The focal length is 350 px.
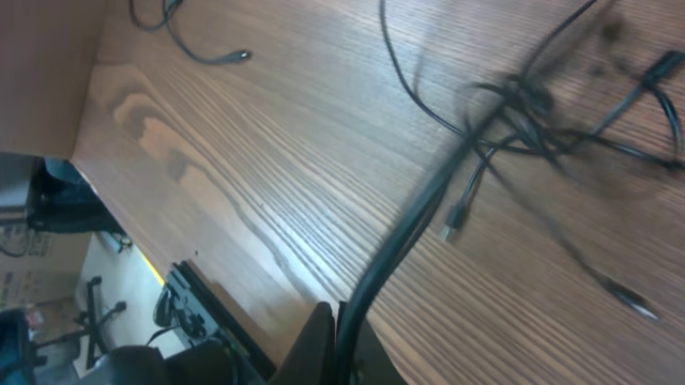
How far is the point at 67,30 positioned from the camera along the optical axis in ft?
1.849

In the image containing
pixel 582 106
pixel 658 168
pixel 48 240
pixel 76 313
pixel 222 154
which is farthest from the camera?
pixel 76 313

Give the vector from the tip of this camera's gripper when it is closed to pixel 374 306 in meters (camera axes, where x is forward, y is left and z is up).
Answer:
(0.221, -0.032, -0.070)

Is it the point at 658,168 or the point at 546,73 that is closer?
the point at 658,168

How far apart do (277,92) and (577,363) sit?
0.351 metres

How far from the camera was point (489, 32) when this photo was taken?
0.262 meters

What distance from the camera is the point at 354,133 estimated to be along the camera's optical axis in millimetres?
325

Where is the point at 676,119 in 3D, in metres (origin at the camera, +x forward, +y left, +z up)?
(0.206, -0.202, 0.043)

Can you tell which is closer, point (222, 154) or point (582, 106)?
point (582, 106)

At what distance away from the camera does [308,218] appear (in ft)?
1.165

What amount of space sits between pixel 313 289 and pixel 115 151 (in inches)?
17.37

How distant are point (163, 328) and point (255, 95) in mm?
327

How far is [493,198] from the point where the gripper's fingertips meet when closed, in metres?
0.205

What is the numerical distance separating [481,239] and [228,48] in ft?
1.168

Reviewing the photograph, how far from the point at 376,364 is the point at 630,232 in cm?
23.8

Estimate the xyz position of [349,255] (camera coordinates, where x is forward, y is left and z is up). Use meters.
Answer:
(0.329, -0.010, -0.060)

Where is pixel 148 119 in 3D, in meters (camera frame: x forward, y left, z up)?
(0.516, 0.285, 0.108)

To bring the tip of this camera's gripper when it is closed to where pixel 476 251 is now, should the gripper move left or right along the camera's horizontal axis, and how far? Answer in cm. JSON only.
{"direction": "right", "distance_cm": 10.7}

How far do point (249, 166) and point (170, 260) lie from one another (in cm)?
20.6

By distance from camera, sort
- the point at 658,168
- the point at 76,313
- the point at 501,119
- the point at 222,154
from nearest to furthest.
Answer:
the point at 658,168 → the point at 501,119 → the point at 222,154 → the point at 76,313

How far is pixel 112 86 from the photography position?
1.882ft

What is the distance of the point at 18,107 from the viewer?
57.0cm

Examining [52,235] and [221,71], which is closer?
[221,71]

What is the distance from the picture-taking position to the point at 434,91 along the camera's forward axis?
0.935 feet

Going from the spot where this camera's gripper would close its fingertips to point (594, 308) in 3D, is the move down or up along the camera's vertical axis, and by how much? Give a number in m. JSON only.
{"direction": "down", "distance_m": 0.043}

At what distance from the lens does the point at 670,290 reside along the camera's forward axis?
208 mm

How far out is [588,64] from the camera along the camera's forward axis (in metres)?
0.229
